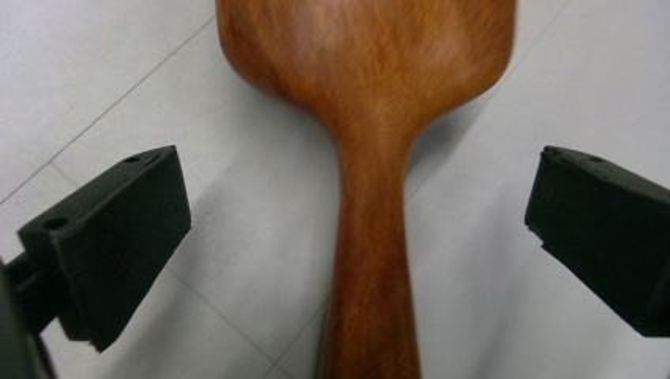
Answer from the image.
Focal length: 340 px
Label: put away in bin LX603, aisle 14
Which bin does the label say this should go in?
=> Bin LX603
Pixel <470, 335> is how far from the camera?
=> About 0.11 meters.
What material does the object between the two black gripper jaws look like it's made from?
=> It appears to be made of polished, reddish-brown wood.
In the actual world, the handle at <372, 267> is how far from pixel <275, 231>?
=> Just about 0.05 meters.
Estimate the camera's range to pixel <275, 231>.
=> Looks like 0.11 meters.
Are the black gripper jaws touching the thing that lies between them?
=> No, there is a clear gap on both sides.
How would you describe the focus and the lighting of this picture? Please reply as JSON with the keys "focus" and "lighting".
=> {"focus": "slightly soft", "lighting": "diffuse, with soft shadows"}
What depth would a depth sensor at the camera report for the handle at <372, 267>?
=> It's 0.07 meters away.
